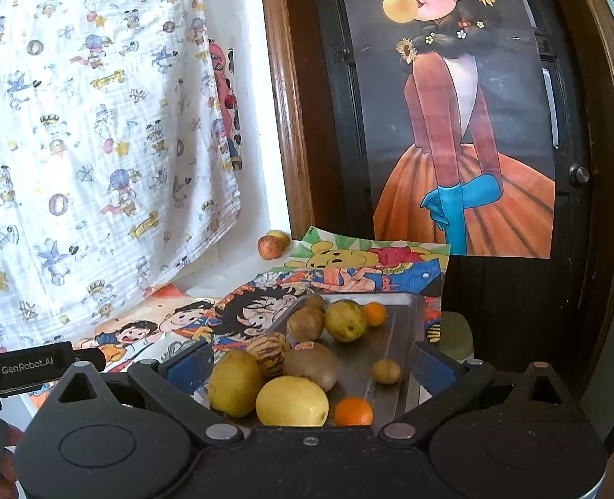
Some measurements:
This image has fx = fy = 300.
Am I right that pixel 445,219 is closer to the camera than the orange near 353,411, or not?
No.
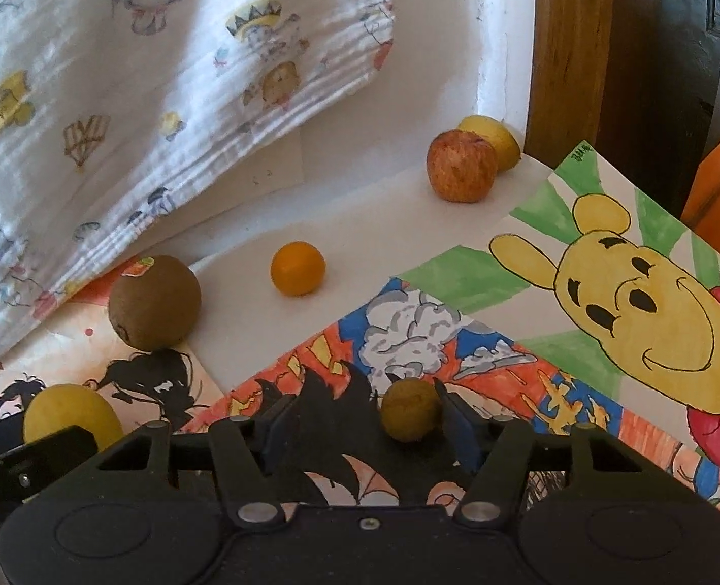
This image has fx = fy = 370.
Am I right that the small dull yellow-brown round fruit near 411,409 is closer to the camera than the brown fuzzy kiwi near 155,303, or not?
Yes.
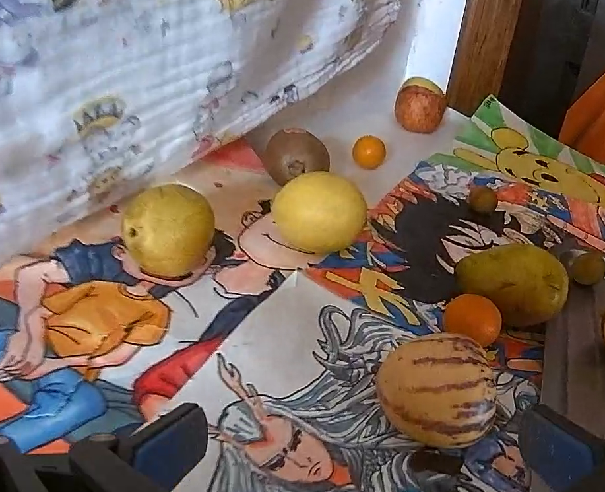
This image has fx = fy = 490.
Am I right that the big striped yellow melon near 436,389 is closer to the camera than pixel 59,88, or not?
Yes.
